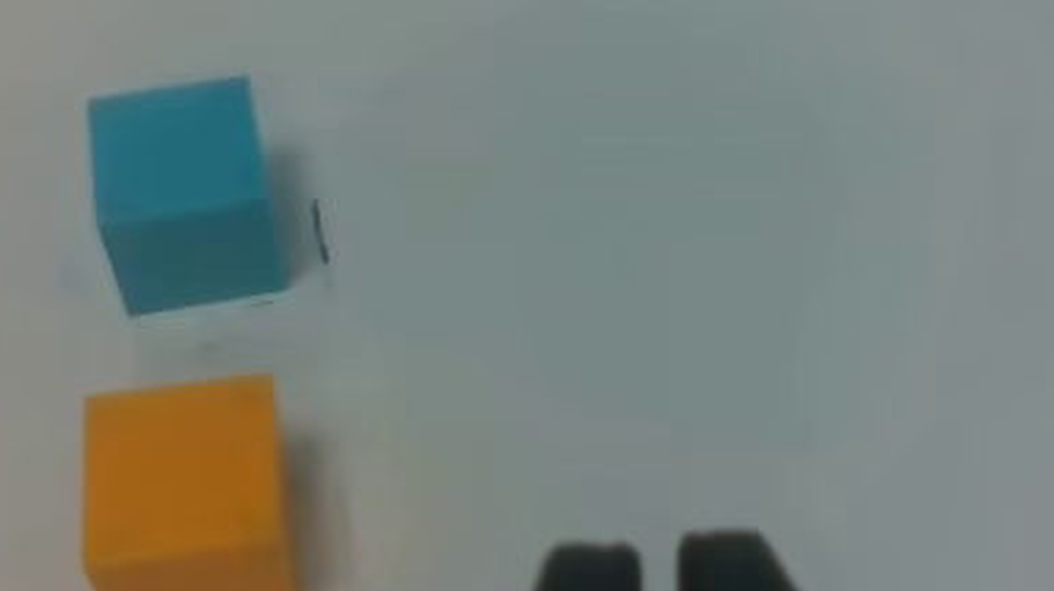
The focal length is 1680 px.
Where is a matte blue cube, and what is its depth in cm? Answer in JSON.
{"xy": [180, 183], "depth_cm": 40.3}
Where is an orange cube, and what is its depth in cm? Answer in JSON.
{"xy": [186, 501], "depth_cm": 35.5}
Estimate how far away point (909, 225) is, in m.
0.454
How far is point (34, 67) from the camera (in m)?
0.482
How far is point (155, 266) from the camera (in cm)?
41.3
